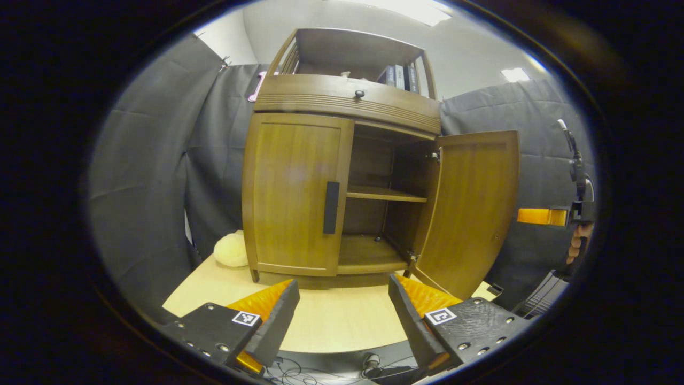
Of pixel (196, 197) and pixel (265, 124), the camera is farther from pixel (196, 197).
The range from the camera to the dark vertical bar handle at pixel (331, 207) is 44.6 centimeters.
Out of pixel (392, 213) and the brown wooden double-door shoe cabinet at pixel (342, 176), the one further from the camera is pixel (392, 213).
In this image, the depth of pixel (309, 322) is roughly 37.5 centimeters.
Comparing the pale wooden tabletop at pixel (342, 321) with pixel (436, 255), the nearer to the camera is the pale wooden tabletop at pixel (342, 321).
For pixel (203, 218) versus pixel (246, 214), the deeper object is pixel (203, 218).
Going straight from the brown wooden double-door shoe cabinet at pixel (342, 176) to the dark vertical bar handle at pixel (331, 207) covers 9.9 centimeters.
